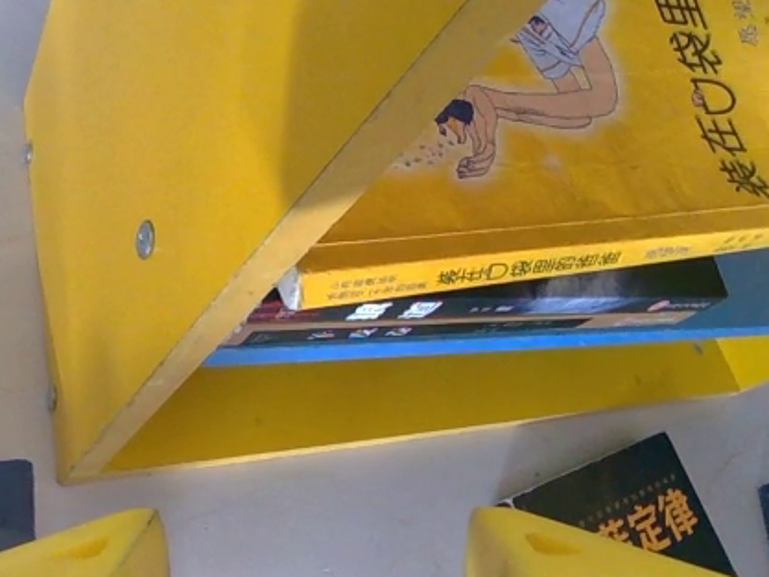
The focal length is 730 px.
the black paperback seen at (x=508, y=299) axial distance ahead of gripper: 12.8cm
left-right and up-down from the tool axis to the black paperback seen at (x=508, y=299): 5.9cm to the right, 3.1cm down
